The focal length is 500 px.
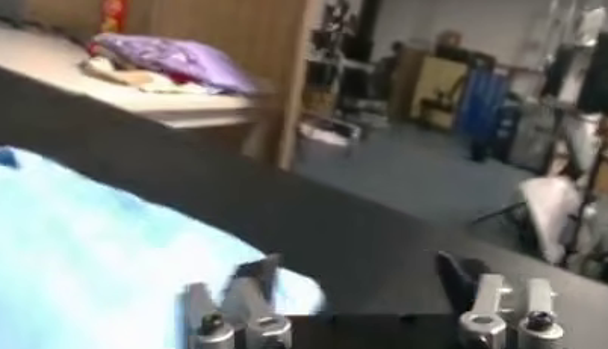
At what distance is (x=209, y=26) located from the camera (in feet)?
5.078

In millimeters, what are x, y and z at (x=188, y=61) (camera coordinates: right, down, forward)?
(-232, -229, 1009)

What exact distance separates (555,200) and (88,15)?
107.42 inches

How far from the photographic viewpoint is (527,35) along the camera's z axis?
711.4 cm

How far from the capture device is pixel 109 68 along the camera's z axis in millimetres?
966

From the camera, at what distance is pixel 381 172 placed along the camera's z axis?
4.153 metres

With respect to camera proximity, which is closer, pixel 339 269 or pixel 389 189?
pixel 339 269

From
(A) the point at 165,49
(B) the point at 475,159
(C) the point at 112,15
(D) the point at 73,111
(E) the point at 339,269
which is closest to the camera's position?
(E) the point at 339,269

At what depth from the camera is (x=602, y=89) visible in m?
1.874

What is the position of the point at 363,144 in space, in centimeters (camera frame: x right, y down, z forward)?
(62.9, -31.9, 516.5)

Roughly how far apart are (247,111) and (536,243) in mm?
2624

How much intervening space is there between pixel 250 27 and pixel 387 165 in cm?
314.0

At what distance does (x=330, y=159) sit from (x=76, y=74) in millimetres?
3327

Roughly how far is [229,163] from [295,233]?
0.189 m

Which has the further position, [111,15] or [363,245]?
[111,15]

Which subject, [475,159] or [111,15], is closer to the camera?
[111,15]

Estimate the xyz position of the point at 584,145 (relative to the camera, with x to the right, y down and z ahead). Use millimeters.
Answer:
(1924, -196, 3274)

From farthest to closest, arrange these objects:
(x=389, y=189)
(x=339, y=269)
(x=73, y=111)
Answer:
(x=389, y=189), (x=73, y=111), (x=339, y=269)

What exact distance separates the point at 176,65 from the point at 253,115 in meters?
0.261

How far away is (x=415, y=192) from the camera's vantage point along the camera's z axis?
3.785 metres

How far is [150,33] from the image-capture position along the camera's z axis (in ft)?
5.225

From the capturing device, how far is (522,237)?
10.515ft

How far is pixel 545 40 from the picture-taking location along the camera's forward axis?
6.982 metres
